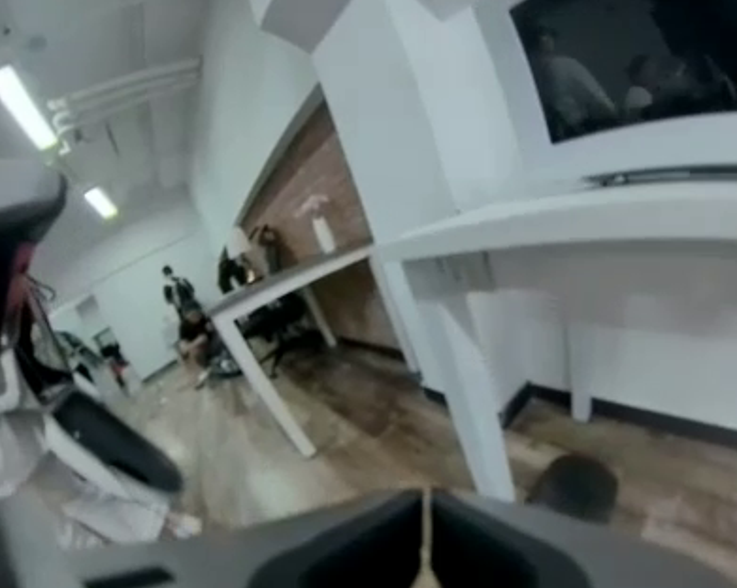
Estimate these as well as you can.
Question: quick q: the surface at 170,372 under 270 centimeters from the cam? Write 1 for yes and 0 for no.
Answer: 0

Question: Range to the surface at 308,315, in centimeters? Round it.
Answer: approximately 287 centimeters

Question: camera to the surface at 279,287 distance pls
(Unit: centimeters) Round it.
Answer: approximately 110 centimeters

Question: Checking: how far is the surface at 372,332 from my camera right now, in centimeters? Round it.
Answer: approximately 184 centimeters

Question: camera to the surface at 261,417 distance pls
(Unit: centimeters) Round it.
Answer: approximately 170 centimeters

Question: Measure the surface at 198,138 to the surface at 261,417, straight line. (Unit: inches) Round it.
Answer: approximately 122 inches

